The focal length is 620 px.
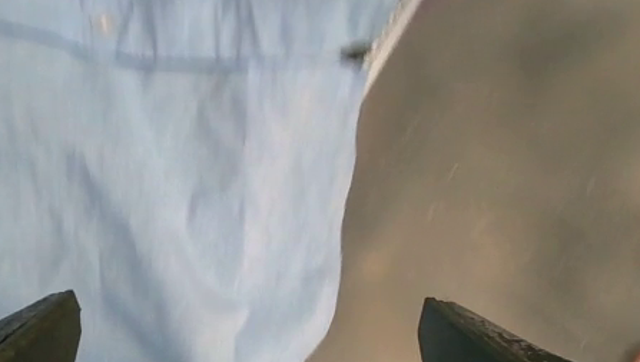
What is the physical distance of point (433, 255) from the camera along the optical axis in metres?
0.37

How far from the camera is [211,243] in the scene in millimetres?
290

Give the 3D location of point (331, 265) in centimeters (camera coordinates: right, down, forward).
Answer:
(0.5, 4.5, 32.6)

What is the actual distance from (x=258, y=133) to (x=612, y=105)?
0.29 meters

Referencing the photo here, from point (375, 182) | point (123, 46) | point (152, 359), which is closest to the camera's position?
point (152, 359)

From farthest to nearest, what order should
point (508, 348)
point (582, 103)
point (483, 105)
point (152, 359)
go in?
point (582, 103)
point (483, 105)
point (152, 359)
point (508, 348)

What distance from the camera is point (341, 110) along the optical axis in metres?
0.34

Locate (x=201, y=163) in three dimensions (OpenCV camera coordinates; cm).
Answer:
(-5.8, -0.8, 29.4)

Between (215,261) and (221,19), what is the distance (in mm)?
121

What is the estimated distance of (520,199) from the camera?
41.1 centimetres

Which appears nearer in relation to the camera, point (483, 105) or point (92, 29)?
point (92, 29)

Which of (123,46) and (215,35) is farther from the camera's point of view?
(215,35)

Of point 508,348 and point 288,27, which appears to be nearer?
point 508,348

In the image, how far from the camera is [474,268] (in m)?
0.39

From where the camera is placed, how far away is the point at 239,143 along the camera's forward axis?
305 mm

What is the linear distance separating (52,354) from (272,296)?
0.18 m

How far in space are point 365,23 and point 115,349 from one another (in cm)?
21.8

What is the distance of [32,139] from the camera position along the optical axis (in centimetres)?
26.2

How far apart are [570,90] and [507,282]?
14.5 centimetres

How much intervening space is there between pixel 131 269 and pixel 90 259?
0.02m

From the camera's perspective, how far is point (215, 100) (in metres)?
0.30

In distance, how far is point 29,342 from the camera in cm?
11.1

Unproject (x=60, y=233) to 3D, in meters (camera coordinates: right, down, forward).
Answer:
(-0.114, 0.023, 0.260)
